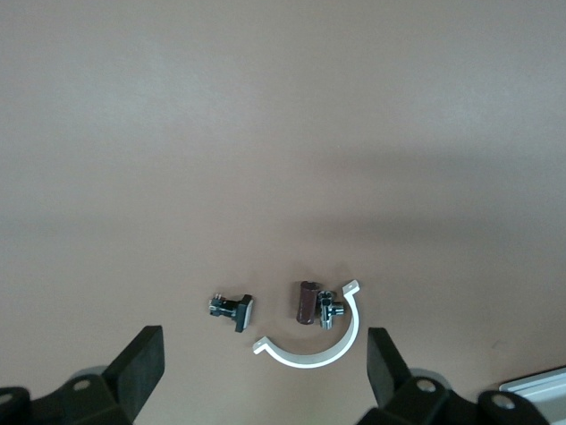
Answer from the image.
camera to the point at 173,156 distance pls
Roughly is fine.
approx. 501 millimeters
Tell me the distance from the viewpoint to the point at 518,212. Roughly is fine.
approx. 516 millimeters
distance from camera to the point at 237,256? Roughly is fine.
approx. 536 millimeters
Which is the more distant of the point at 497,286 and the point at 142,70?
the point at 497,286
What depth would a depth sensor at the camera report for the point at 406,266? Roughly is fine.
approx. 537 millimeters
If I'm looking through this camera, how far away is the point at 400,169? Roughly is fine.
approx. 503 millimeters
